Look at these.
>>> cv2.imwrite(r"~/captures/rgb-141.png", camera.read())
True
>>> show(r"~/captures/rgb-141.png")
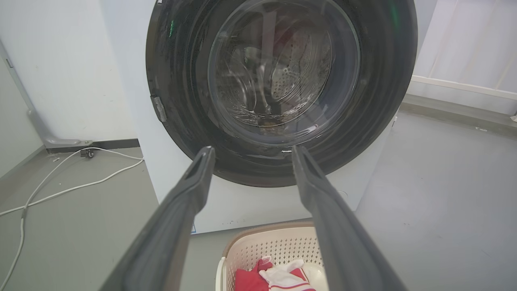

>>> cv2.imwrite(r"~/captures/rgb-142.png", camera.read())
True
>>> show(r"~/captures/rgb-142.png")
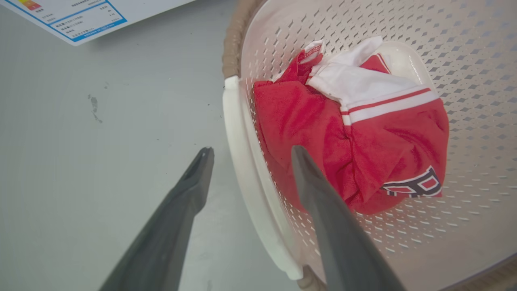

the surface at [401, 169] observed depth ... 190 mm
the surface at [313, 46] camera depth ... 224 mm
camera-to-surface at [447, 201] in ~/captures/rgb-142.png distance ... 216 mm
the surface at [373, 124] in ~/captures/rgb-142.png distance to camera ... 198 mm
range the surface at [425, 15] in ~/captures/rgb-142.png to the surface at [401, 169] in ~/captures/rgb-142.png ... 182 mm
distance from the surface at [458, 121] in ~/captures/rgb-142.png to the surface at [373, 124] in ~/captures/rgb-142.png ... 170 mm
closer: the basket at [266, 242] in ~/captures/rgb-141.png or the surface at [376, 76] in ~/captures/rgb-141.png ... the surface at [376, 76] in ~/captures/rgb-141.png
